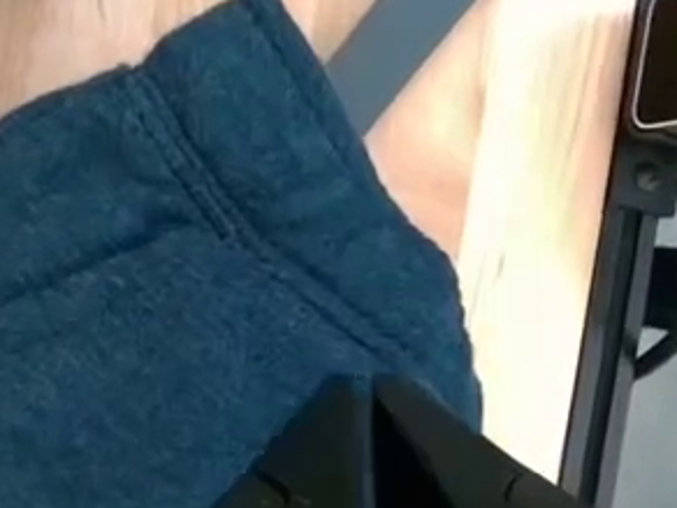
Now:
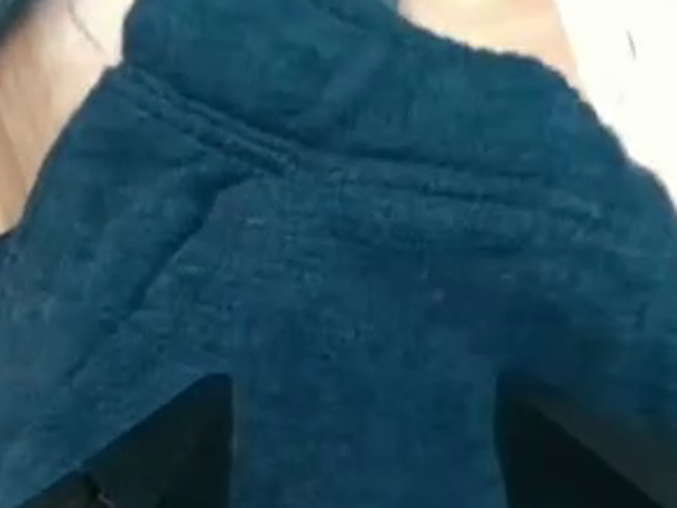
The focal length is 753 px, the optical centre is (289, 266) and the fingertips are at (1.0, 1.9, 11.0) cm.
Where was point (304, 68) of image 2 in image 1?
[286, 168]
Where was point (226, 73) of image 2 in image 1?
[224, 134]
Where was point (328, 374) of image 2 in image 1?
[190, 425]
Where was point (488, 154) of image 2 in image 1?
[386, 314]
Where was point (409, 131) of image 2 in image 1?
[338, 262]
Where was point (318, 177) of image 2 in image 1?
[252, 259]
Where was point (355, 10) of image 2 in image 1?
[345, 143]
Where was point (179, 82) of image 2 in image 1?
[182, 117]
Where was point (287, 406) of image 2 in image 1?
[142, 431]
